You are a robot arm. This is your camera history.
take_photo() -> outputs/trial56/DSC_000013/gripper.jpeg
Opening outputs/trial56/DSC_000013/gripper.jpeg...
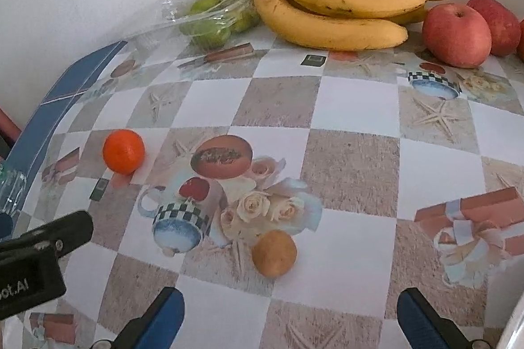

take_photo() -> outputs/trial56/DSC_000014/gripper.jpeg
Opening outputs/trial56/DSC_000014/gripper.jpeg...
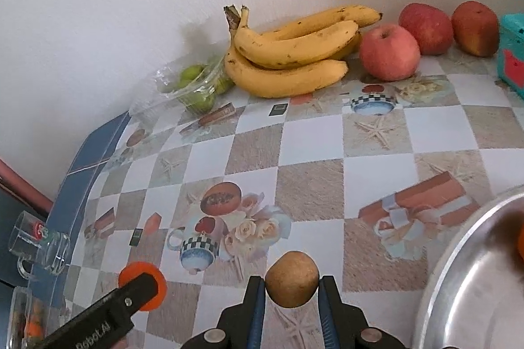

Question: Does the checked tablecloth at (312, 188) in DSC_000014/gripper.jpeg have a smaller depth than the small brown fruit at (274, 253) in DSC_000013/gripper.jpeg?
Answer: no

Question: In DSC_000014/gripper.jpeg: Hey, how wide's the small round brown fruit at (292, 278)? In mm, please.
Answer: 27 mm

